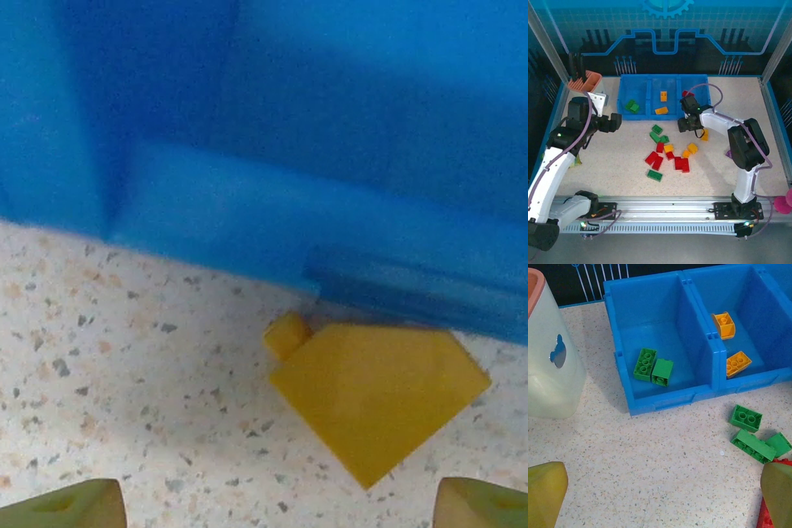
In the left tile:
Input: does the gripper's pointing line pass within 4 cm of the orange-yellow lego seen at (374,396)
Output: Yes.
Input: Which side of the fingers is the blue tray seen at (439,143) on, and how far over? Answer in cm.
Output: Right by 3.8 cm.
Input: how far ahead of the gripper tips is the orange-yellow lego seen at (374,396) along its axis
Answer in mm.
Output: 9 mm.
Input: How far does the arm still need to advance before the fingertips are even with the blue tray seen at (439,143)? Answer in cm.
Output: 5.7 cm.
